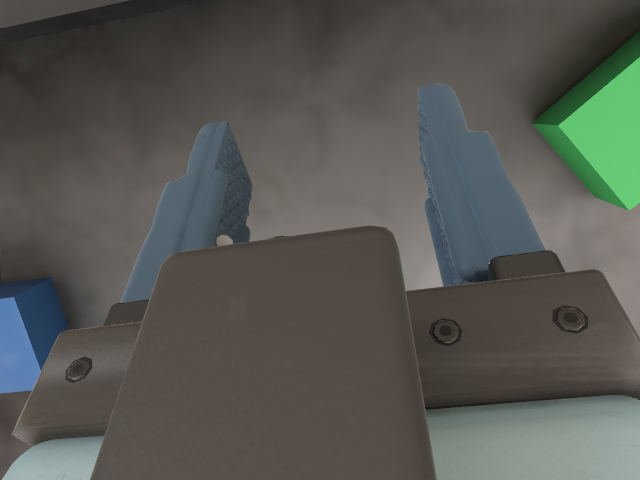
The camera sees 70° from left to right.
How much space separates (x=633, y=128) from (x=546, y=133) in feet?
0.182

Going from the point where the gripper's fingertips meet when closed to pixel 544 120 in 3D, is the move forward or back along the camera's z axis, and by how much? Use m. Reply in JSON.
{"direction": "forward", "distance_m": 0.181}

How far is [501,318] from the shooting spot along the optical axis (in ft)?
0.224

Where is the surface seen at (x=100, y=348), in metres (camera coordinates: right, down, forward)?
(-0.038, 0.019, 0.079)

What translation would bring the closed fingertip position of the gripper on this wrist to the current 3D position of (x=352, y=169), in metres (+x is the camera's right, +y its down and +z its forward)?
(0.024, -0.024, 0.222)

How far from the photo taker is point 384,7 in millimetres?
340

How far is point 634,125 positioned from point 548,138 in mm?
57

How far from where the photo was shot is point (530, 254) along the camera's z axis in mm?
85

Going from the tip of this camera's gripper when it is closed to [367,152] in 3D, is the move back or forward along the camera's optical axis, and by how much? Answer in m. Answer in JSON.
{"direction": "forward", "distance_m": 0.217}

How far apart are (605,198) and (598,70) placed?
94 mm

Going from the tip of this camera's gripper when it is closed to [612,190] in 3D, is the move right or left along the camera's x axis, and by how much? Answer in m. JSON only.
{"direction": "right", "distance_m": 0.200}

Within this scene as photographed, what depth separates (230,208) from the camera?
139 millimetres

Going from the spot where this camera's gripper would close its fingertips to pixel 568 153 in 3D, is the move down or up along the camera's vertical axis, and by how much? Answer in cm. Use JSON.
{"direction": "up", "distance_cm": 3.0}

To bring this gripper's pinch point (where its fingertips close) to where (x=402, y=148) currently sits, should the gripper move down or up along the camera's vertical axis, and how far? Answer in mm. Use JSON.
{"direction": "up", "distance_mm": 40}

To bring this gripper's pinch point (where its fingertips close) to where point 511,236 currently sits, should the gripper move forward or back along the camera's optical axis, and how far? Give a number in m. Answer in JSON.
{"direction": "back", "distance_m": 0.064}

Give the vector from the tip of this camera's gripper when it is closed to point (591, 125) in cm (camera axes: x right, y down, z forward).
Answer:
(17.9, -4.3, 14.9)

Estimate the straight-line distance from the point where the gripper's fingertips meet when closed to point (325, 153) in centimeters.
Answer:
22.3

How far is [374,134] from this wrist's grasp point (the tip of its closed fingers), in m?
0.222

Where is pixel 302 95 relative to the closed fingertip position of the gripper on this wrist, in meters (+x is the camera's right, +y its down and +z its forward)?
(-0.017, -0.082, 0.209)

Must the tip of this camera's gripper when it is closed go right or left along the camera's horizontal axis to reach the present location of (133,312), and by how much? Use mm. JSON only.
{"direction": "left", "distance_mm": 42}
